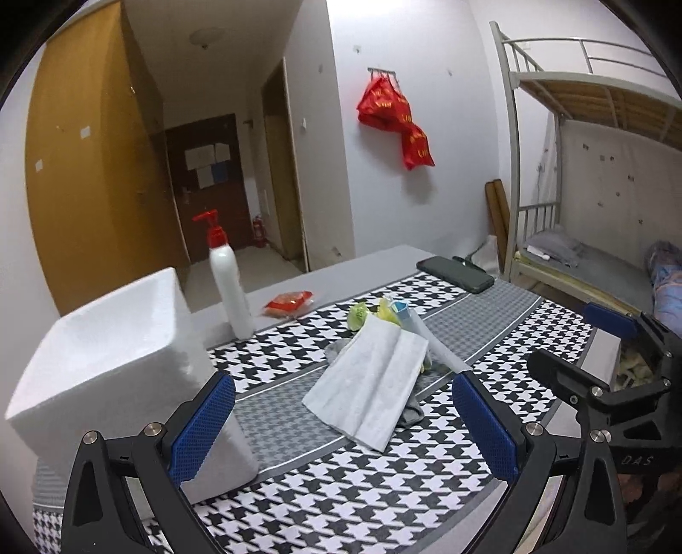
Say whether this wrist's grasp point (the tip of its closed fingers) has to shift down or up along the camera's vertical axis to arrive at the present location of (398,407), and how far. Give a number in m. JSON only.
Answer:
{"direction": "down", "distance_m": 0.067}

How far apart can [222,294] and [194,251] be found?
3.660 meters

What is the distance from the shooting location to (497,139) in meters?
1.767

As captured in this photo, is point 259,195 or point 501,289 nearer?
point 501,289

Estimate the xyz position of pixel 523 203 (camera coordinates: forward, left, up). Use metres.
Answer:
(1.826, -1.601, 0.826)

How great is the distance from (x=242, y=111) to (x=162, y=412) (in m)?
4.079

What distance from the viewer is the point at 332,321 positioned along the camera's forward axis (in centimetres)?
41.2

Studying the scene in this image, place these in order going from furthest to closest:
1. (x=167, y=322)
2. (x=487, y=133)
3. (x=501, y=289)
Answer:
1. (x=487, y=133)
2. (x=501, y=289)
3. (x=167, y=322)

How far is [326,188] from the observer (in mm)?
1591

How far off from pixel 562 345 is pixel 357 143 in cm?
135.4

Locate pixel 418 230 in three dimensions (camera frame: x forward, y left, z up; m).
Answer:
(1.689, -0.512, 0.447)

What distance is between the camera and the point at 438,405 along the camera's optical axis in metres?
0.247

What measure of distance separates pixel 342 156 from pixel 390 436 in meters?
1.410

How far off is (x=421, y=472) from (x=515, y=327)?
0.269m

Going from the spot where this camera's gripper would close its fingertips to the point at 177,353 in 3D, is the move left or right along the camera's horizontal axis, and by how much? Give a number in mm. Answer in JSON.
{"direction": "left", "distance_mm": 90}

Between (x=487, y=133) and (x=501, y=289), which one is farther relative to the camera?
(x=487, y=133)

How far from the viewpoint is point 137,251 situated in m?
1.229

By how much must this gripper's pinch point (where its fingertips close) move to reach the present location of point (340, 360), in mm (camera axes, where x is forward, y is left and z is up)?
(139, 3, -32)

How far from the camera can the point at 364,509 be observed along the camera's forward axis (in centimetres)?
16.0

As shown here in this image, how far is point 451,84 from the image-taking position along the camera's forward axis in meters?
1.342

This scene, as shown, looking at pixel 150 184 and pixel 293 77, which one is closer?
pixel 293 77

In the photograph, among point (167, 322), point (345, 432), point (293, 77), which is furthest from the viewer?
point (293, 77)

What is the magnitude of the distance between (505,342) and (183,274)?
3.190 metres

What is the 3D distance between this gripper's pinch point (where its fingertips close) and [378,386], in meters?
0.124

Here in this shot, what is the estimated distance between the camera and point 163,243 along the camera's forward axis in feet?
6.467

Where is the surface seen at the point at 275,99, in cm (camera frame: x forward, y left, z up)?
(207.3, 70.0, 203.1)

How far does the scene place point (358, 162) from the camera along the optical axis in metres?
1.306
